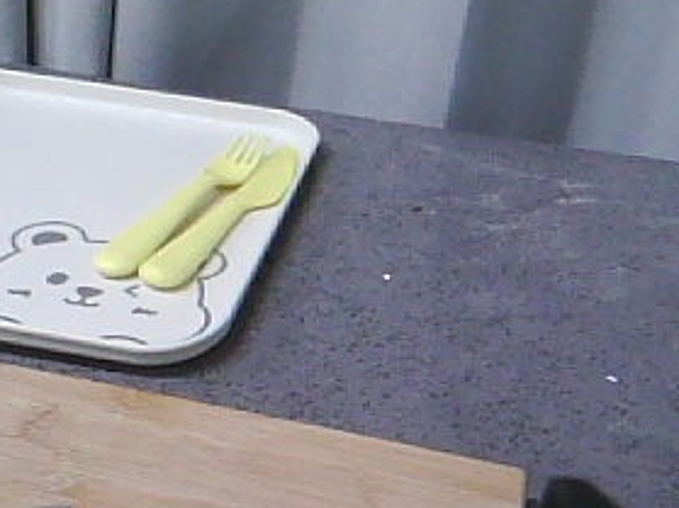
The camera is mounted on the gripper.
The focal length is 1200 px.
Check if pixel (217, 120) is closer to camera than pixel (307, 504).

no

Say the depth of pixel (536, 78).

75.4cm

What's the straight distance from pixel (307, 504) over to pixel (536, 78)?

42.6cm

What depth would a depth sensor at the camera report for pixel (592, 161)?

71.2cm

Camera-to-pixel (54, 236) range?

57.5cm

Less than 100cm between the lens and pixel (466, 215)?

yes

